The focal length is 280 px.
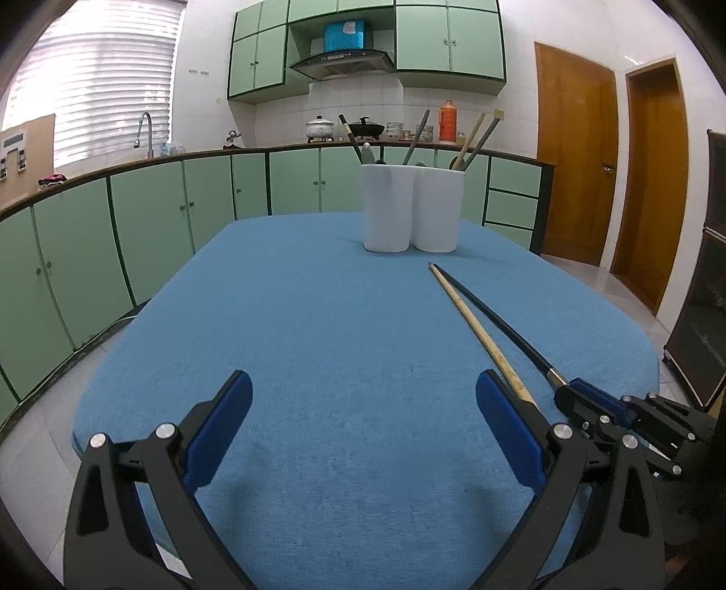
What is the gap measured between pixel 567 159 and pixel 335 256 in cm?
259.7

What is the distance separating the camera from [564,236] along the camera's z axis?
2103mm

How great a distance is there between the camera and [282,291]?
0.28m

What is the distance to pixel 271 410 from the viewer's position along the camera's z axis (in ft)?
0.49

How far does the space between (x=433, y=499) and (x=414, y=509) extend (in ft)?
0.03

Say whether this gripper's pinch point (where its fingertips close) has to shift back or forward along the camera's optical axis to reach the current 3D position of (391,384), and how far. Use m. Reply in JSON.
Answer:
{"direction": "forward", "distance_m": 0.041}

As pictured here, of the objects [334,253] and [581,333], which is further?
[334,253]

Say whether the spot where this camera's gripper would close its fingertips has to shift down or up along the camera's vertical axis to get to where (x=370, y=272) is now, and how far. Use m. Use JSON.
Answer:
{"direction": "up", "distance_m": 0.066}

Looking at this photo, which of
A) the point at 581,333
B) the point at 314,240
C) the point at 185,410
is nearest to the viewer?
the point at 185,410

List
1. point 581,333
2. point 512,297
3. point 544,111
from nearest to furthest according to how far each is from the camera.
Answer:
point 581,333 < point 512,297 < point 544,111

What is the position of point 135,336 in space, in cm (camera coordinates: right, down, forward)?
(-21.8, 3.6, 19.6)

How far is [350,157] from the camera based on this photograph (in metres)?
1.83

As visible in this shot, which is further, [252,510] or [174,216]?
[174,216]

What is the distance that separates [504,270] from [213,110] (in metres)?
2.67

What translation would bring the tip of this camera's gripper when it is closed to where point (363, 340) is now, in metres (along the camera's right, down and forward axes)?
(-0.001, -0.003, 0.082)

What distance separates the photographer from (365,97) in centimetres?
203.8

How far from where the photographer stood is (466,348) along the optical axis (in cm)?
20.3

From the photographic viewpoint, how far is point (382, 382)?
0.569 feet

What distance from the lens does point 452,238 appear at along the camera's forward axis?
405 mm

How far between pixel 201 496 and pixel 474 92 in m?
2.69

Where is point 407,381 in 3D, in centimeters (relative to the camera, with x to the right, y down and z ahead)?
(2.7, 5.3, 17.5)

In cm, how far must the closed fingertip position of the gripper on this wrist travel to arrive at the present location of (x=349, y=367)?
5.7

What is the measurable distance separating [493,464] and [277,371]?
0.481ft

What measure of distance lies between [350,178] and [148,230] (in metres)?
1.40

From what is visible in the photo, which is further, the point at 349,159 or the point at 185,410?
the point at 349,159

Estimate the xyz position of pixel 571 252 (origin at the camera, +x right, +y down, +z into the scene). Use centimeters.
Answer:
(198.0, -44.8, 214.4)

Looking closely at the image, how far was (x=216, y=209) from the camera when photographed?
157.3cm
